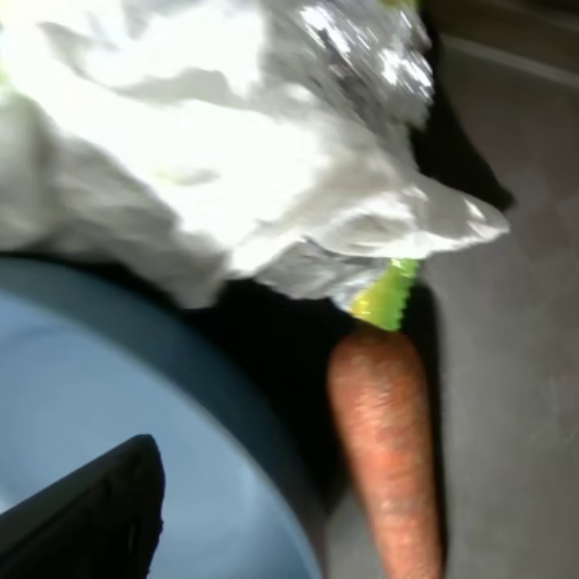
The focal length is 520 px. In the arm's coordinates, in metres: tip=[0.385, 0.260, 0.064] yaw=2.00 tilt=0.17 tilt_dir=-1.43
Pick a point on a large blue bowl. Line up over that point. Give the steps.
Large blue bowl: pixel (26, 367)
Going straight down, the gripper lands at: (401, 348)
Offset right in the picture ~ -0.140 m
Offset up in the picture ~ -0.032 m
Picture right, in the arm's axes = (cos(yaw), sin(yaw)) = (cos(2.00), sin(2.00)) = (-0.416, 0.909)
Picture up, in the arm's axes = (-sin(yaw), cos(yaw)) = (-0.909, -0.416)
Move = offset right * picture right + offset up * picture up = -0.140 * (-0.416, 0.909) + (-0.032) * (-0.909, -0.416) = (0.087, -0.114) m
New position = tip + move = (0.385, 0.260) + (0.087, -0.114) = (0.472, 0.146) m
Distance to move = sqrt(0.087**2 + (-0.114)**2) = 0.143 m
Already lined up (within 0.02 m)? 0.143 >= 0.02, so no
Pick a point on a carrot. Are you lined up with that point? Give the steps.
Carrot: pixel (377, 372)
Going straight down, the gripper lands at: (401, 348)
Offset right in the picture ~ -0.006 m
Offset up in the picture ~ -0.005 m
Picture right, in the arm's axes = (cos(yaw), sin(yaw)) = (cos(2.00), sin(2.00)) = (-0.416, 0.909)
Picture up, in the arm's axes = (-sin(yaw), cos(yaw)) = (-0.909, -0.416)
Move = offset right * picture right + offset up * picture up = -0.006 * (-0.416, 0.909) + (-0.005) * (-0.909, -0.416) = (0.007, -0.003) m
New position = tip + move = (0.385, 0.260) + (0.007, -0.003) = (0.392, 0.257) m
Distance to move = sqrt(0.007**2 + (-0.003)**2) = 0.008 m
Lined up (within 0.02 m)? 0.008 < 0.02, so yes
